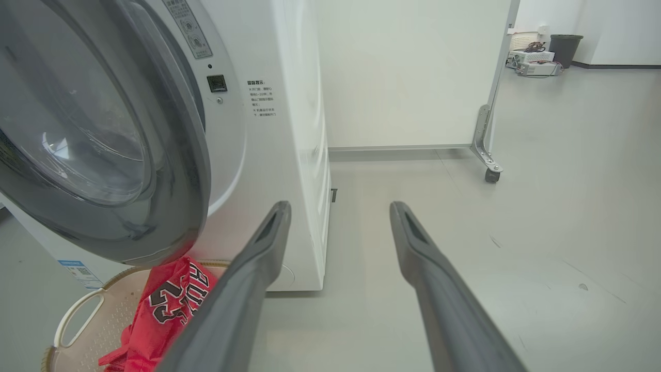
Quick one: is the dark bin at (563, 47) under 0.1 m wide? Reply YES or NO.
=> NO
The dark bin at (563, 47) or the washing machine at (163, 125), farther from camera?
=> dark bin
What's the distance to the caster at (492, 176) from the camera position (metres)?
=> 0.872
